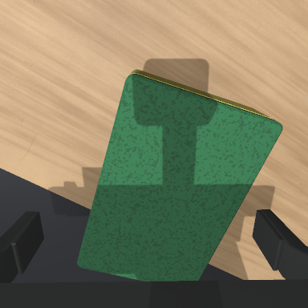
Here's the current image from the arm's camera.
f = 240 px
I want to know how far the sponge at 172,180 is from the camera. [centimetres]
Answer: 11.3 cm
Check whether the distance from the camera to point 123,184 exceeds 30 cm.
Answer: no
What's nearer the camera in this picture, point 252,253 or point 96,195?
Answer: point 96,195
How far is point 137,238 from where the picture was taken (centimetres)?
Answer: 12.7 cm
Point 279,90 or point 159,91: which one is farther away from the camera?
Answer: point 279,90
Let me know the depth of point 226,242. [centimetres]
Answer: 17.1 cm
